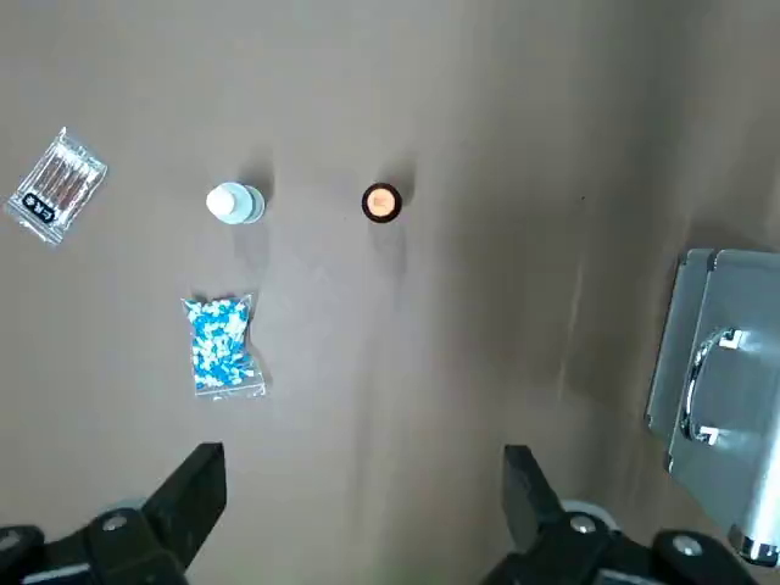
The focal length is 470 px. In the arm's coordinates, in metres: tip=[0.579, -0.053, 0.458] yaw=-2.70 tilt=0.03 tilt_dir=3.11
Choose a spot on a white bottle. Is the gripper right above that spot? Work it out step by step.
White bottle: pixel (234, 204)
Where the gripper would land: (380, 288)
Error right in the picture ≈ -0.154 m
Error up in the picture ≈ 0.103 m
Picture right, in the arm's axes = (cos(yaw), sin(yaw)) = (cos(-2.70), sin(-2.70)) = (-0.904, -0.427)
Picture up, in the arm's axes = (-sin(yaw), cos(yaw)) = (0.427, -0.904)
Move = error right × picture right + error up × picture up = -0.154 × (-0.904, -0.427) + 0.103 × (0.427, -0.904) = (0.183, -0.027) m
New position = tip + move = (0.579, -0.053) + (0.183, -0.027) = (0.762, -0.080) m
Length of the move = √(0.183² + (-0.027)²) = 0.185 m
Lined up (within 0.02 m)? 0.185 ≥ 0.02, so no
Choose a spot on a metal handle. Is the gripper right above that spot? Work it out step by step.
Metal handle: pixel (726, 338)
Where the gripper would land: (380, 288)
Error right in the picture ≈ 0.313 m
Error up in the picture ≈ -0.024 m
Picture right, in the arm's axes = (cos(yaw), sin(yaw)) = (cos(-2.70), sin(-2.70)) = (-0.904, -0.427)
Picture up, in the arm's axes = (-sin(yaw), cos(yaw)) = (0.427, -0.904)
Move = error right × picture right + error up × picture up = 0.313 × (-0.904, -0.427) + (-0.024) × (0.427, -0.904) = (-0.293, -0.112) m
New position = tip + move = (0.579, -0.053) + (-0.293, -0.112) = (0.286, -0.165) m
Length of the move = √((-0.293)² + (-0.112)²) = 0.314 m
Lined up (within 0.02 m)? 0.314 ≥ 0.02, so no
